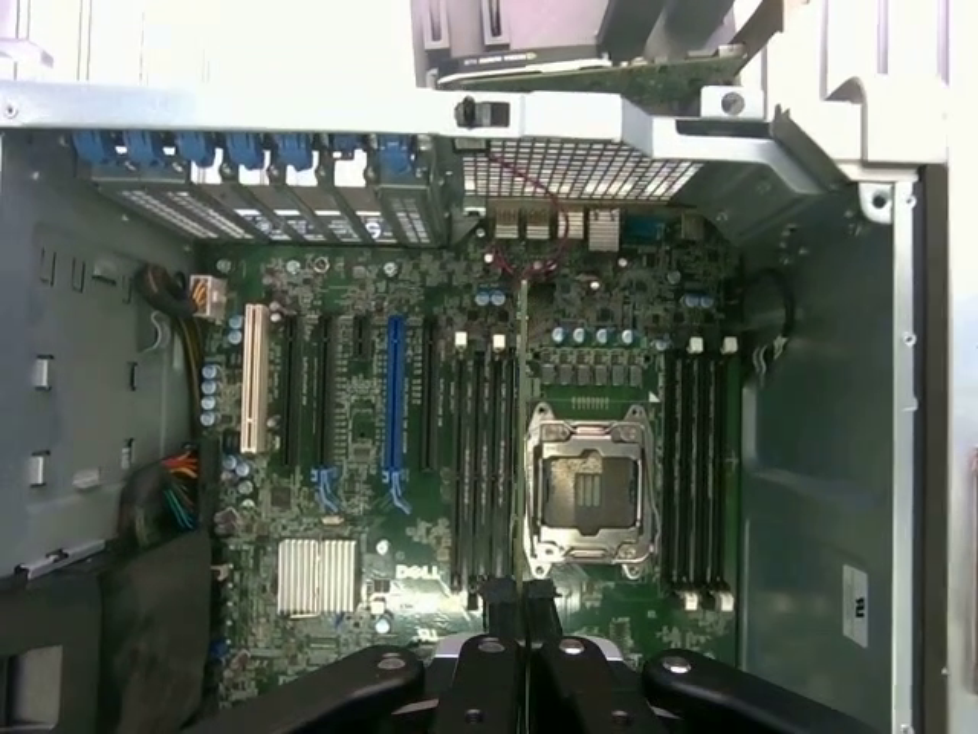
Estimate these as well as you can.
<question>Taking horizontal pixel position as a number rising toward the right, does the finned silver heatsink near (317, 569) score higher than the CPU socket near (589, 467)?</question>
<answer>No</answer>
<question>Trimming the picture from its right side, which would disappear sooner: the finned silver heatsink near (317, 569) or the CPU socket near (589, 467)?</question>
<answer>The CPU socket</answer>
